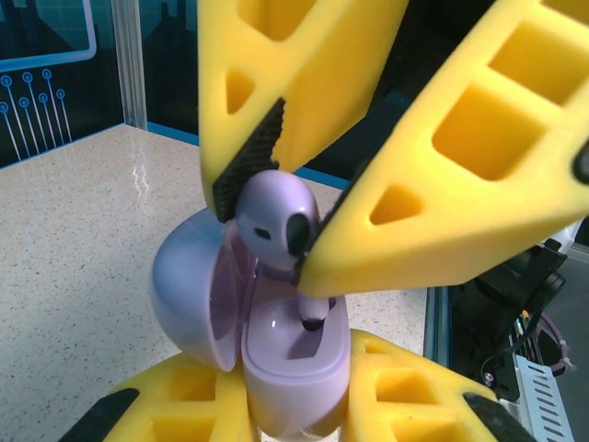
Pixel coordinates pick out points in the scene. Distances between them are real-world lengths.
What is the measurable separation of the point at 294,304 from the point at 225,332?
14 millimetres

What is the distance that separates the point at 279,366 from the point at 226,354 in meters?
0.010

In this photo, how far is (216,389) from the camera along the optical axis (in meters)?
0.060

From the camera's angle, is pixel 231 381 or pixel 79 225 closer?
pixel 231 381

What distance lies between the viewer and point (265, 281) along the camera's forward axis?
0.075 m

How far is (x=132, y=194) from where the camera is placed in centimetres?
58.7

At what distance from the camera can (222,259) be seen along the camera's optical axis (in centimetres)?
6.6

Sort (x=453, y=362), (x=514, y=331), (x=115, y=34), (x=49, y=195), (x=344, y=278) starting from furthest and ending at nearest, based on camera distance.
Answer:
(x=115, y=34)
(x=49, y=195)
(x=514, y=331)
(x=453, y=362)
(x=344, y=278)

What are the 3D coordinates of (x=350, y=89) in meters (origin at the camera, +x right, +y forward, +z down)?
(0.011, 0.071, -0.026)

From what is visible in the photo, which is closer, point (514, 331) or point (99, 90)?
point (514, 331)

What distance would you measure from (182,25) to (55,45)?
0.235 metres

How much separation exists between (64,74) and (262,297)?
0.797m

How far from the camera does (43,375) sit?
1.064ft

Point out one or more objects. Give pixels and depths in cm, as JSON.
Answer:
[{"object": "lilac earbud", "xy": [274, 219], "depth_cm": 5.3}, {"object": "lilac charging case", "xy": [294, 359], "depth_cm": 5.9}]

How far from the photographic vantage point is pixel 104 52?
74.0cm

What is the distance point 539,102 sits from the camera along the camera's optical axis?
43 mm

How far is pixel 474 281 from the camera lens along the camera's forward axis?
423mm

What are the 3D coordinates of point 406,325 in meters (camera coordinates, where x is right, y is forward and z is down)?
(0.138, 0.440, 0.129)
